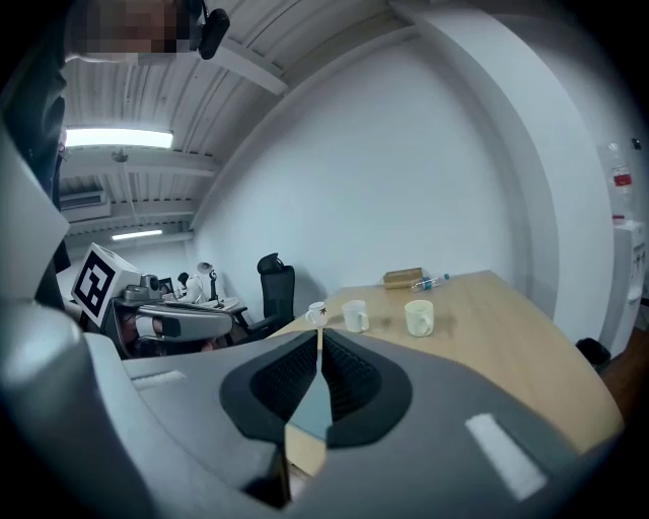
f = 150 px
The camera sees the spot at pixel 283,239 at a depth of 56.7 inches.
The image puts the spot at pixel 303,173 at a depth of 47.0 inches.
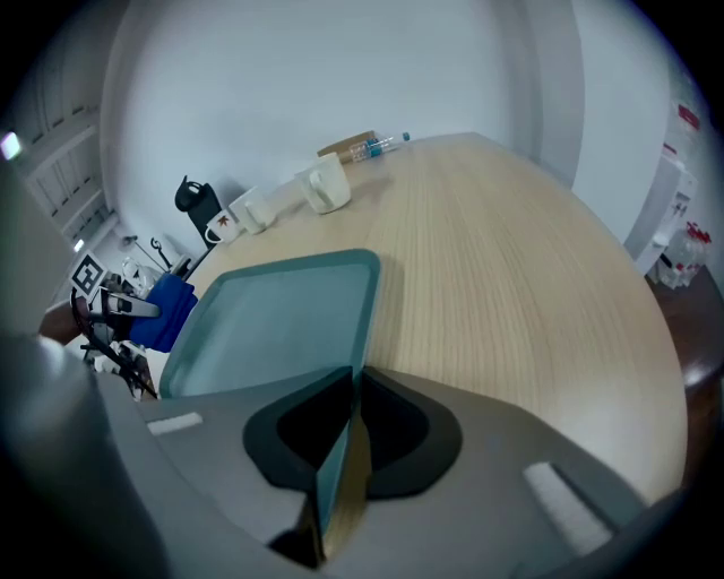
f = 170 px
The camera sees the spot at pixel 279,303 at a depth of 6.8 inches.
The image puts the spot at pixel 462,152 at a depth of 12.3 inches.
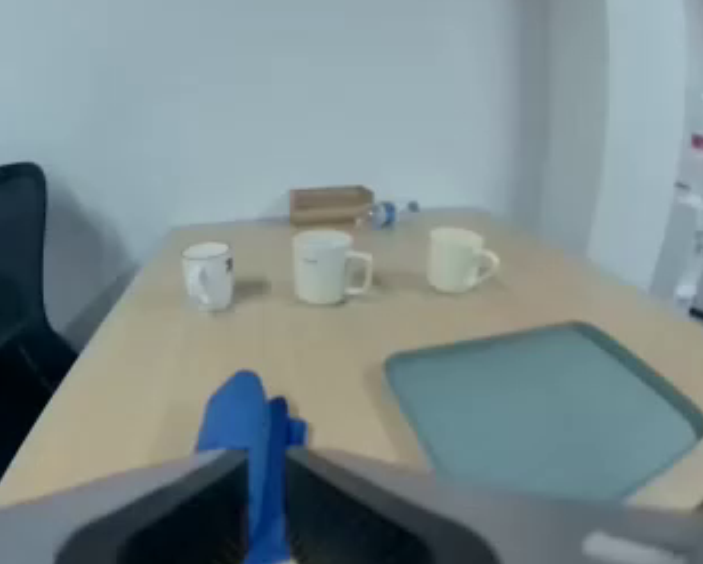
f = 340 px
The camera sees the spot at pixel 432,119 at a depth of 39.3 inches.
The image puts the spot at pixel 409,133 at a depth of 39.2 inches.
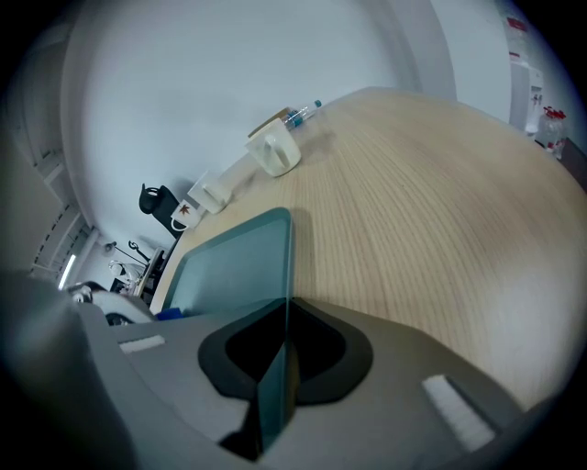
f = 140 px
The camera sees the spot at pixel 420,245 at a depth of 3.1 inches.
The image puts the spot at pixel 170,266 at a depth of 15.2 inches.
